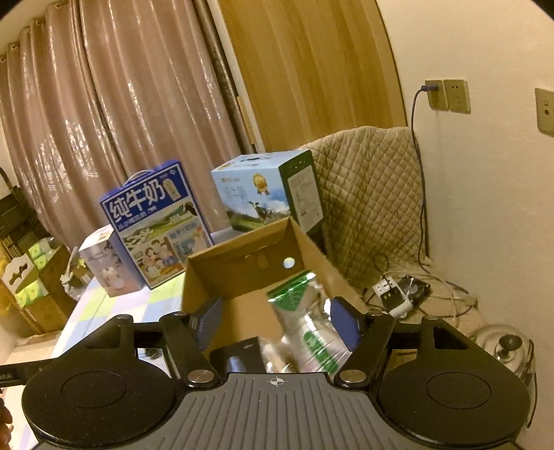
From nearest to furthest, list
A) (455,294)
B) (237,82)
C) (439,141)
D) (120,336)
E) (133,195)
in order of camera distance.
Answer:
(120,336)
(133,195)
(439,141)
(455,294)
(237,82)

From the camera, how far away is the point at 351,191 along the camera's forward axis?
0.755 m

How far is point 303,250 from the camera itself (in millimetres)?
486

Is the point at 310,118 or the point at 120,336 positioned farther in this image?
the point at 310,118

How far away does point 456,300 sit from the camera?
672 millimetres

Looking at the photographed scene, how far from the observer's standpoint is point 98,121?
121.6 cm

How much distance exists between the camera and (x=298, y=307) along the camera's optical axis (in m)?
0.351

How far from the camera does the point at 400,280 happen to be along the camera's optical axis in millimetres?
800

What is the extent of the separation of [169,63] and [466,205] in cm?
162.1

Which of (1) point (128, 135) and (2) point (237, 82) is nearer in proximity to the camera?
(2) point (237, 82)

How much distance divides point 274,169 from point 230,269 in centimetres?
23.0

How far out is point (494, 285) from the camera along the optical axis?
543 millimetres

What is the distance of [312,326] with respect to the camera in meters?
0.323

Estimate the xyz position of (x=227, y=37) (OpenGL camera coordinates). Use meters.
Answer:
(-0.141, 0.589, -0.580)

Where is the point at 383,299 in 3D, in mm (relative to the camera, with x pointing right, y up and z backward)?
(320, -178, -715)

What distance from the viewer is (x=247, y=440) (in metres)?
0.038

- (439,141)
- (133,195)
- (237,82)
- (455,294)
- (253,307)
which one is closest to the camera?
(253,307)

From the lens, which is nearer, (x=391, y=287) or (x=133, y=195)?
(x=133, y=195)

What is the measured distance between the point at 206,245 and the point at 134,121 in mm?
1199

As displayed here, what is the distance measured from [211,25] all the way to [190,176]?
0.967 metres

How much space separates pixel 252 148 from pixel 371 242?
0.970 m

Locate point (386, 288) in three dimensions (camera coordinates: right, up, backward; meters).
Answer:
(0.338, -0.149, -0.733)

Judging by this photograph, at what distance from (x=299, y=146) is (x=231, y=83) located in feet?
2.863
